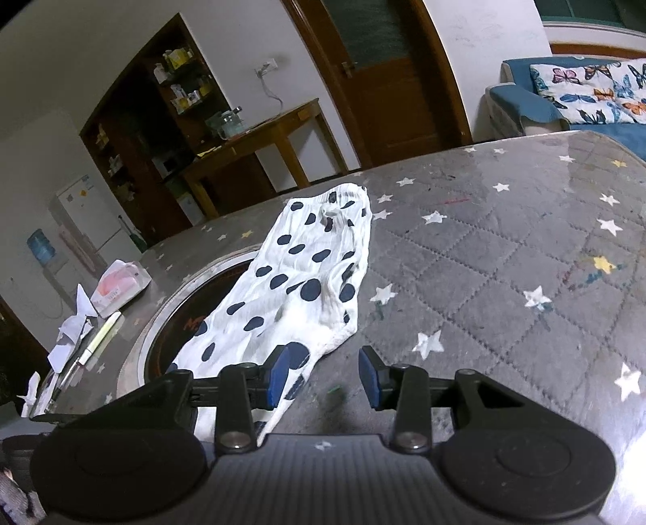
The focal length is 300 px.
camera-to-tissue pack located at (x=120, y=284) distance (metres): 0.482
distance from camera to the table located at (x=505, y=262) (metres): 0.212
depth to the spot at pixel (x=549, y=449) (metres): 0.040
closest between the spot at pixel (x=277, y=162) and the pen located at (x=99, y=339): pen located at (x=99, y=339)
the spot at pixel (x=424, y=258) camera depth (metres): 0.262
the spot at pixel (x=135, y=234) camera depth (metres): 3.193
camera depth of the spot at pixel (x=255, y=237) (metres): 0.476
